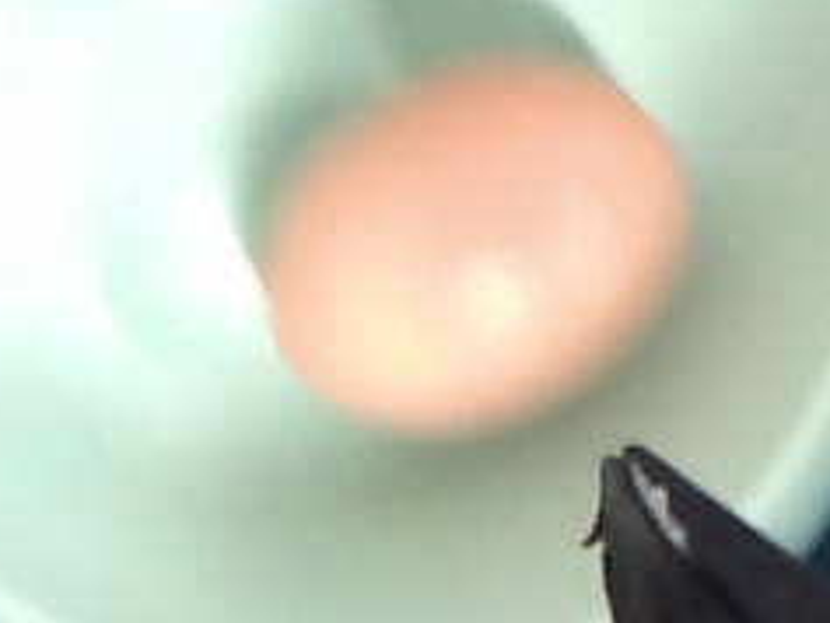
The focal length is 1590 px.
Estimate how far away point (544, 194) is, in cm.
22.7
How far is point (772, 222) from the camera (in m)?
0.210
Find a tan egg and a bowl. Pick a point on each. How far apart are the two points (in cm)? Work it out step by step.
Tan egg: pixel (478, 246), depth ≈ 22.6 cm
Bowl: pixel (50, 124), depth ≈ 23.4 cm
Offset across the image ≈ 6.4 cm
Depth offset = 23.4 - 22.6 = 0.8 cm
Straight-line distance = √(offset across the image² + depth offset²) = √(6.4² + 0.8²) = 6.4 cm
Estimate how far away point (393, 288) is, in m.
0.228
